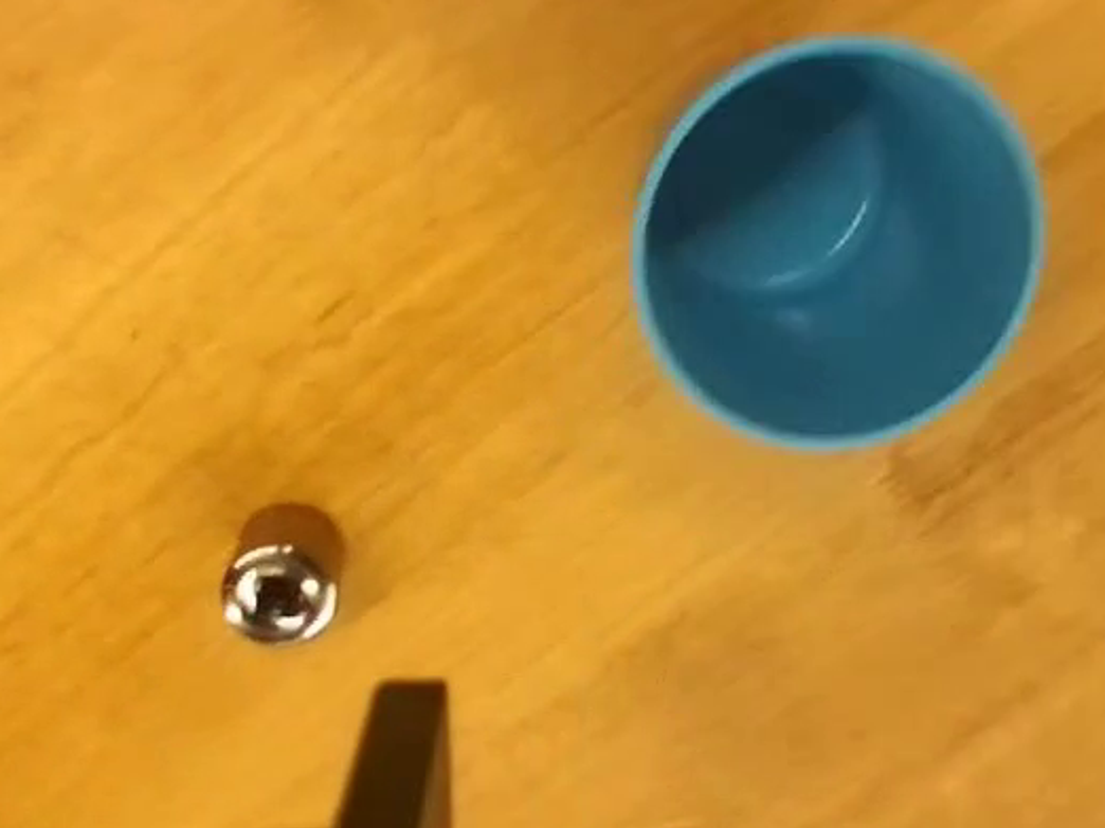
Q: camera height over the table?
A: 0.366 meters
